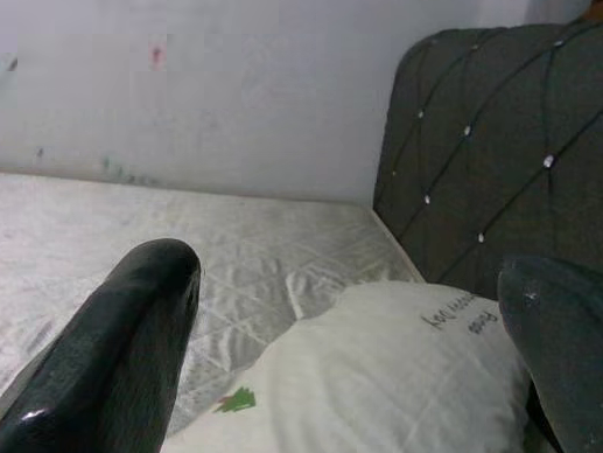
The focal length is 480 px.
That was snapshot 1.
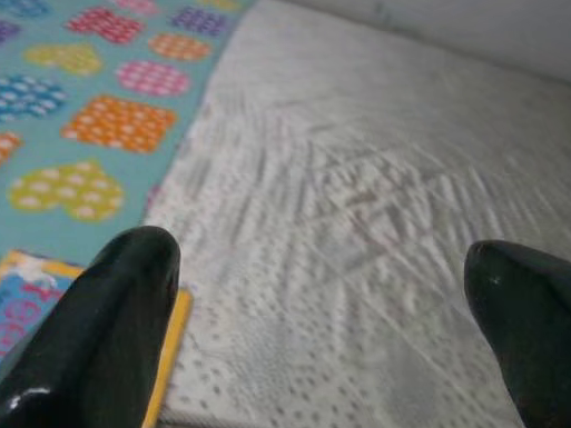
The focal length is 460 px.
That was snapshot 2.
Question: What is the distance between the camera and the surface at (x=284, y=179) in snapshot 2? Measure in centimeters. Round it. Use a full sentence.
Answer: The camera is separated from the surface at (x=284, y=179) in snapshot 2 by 69 centimetres.

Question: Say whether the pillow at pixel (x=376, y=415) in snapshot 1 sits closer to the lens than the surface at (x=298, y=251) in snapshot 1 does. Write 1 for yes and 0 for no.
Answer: 1

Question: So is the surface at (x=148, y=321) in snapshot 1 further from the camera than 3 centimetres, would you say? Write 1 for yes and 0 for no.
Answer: 1

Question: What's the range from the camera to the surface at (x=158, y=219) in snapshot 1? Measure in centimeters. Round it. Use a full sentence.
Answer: In camera coordinates, the surface at (x=158, y=219) in snapshot 1 has a depth of 124 centimetres.

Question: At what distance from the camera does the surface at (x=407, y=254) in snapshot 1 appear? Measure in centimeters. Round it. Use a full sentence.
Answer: The depth of the surface at (x=407, y=254) in snapshot 1 is 120 centimetres.

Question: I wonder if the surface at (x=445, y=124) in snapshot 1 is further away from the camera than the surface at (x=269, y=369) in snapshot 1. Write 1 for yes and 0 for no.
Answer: 1

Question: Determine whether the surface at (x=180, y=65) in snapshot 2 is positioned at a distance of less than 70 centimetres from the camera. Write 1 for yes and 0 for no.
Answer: 0

